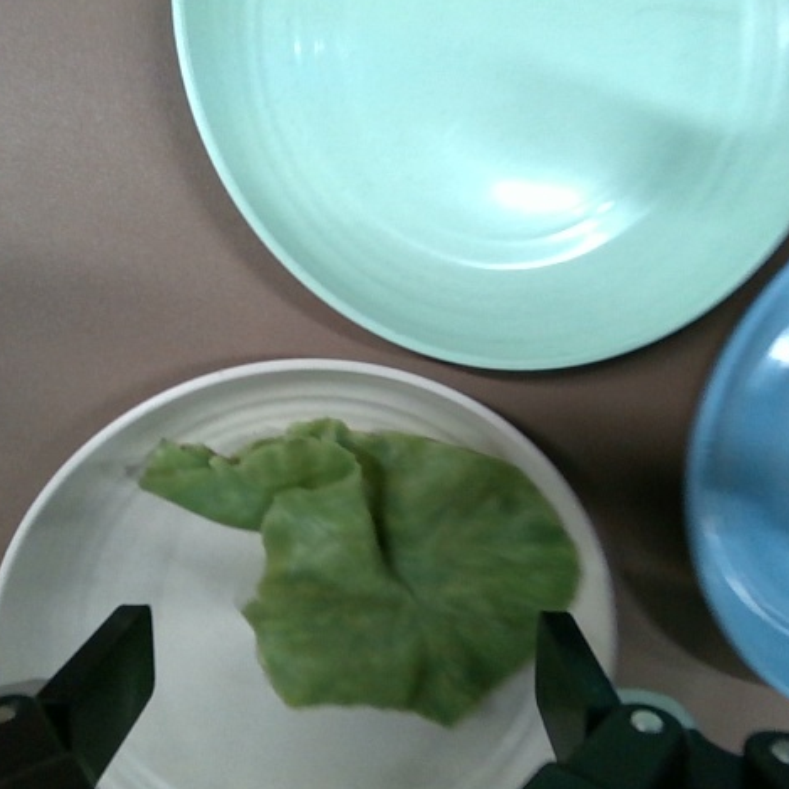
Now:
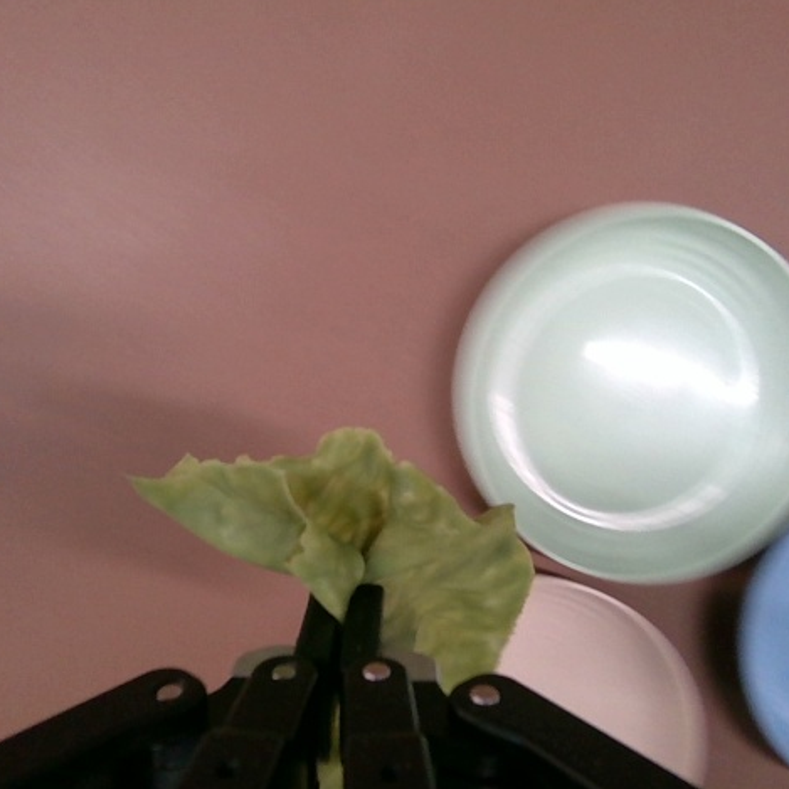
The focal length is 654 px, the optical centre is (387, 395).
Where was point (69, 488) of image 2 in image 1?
out of view
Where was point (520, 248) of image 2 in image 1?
out of view
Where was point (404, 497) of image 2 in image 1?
moved
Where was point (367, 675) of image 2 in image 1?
on the gripper
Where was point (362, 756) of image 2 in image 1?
on the gripper
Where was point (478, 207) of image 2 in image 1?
out of view
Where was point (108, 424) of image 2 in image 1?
out of view
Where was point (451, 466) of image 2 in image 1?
[195, 180]
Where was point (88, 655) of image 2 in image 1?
out of view
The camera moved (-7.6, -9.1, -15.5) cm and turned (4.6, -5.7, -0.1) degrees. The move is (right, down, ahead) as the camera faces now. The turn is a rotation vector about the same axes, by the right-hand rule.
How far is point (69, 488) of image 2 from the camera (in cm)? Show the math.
In image 1: out of view, so can't triangulate
Depth ≈ 36.8 cm
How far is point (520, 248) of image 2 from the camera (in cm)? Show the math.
In image 1: out of view, so can't triangulate
Depth ≈ 35.7 cm
